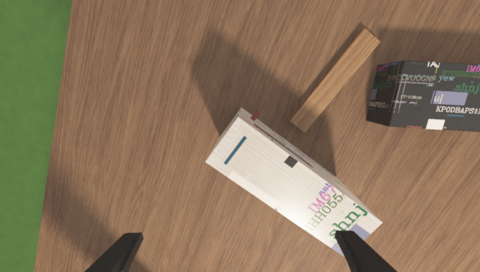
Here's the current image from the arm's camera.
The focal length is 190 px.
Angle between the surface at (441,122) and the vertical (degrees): 90°
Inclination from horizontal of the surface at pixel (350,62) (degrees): 0°
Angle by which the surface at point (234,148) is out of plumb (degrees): 90°
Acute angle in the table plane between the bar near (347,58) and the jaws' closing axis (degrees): 54°
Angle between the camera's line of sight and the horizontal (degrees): 77°
